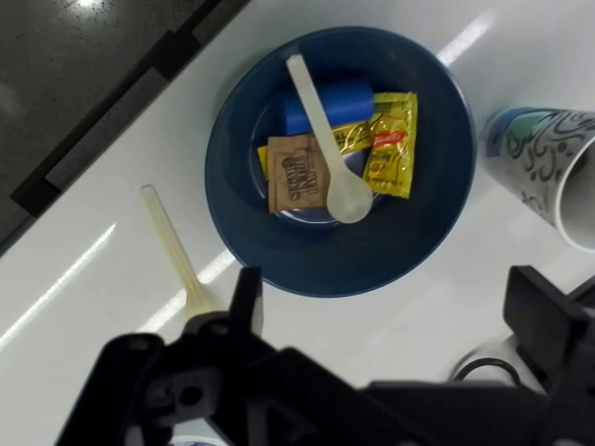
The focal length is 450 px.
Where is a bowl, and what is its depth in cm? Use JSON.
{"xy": [324, 259], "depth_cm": 34.4}
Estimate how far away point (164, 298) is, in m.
0.372
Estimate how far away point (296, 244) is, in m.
0.346
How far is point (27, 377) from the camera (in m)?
0.379
